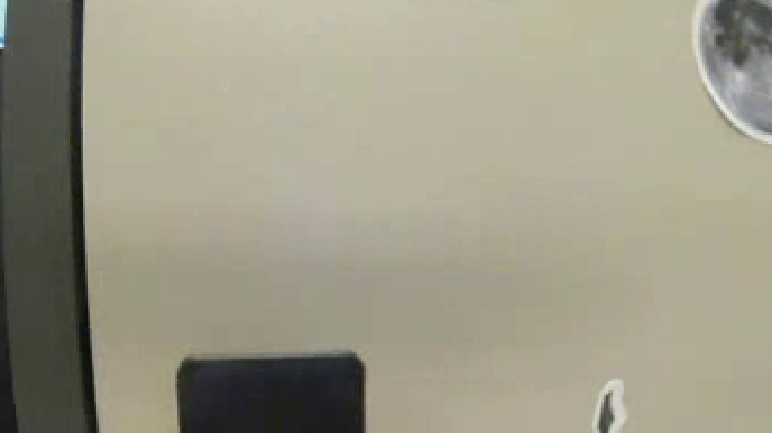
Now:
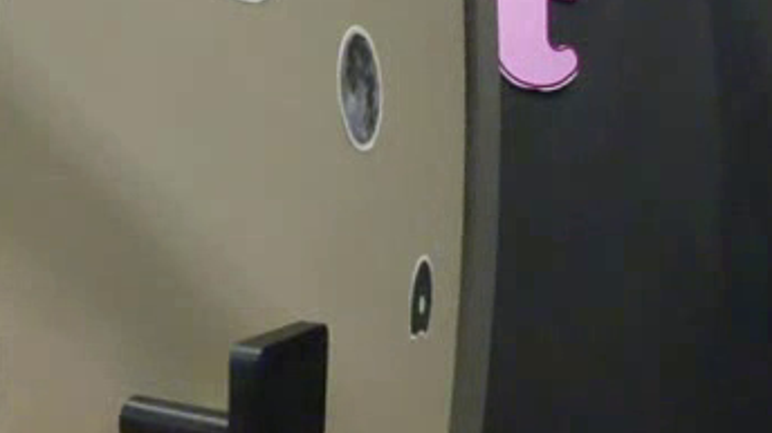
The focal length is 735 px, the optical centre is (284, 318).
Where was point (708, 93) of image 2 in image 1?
out of view
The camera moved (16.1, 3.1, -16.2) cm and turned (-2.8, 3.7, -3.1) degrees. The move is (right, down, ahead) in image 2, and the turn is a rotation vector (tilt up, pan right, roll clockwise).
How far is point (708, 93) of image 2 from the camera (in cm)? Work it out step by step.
Match in image 1: out of view, so can't triangulate
Depth: about 97.6 cm
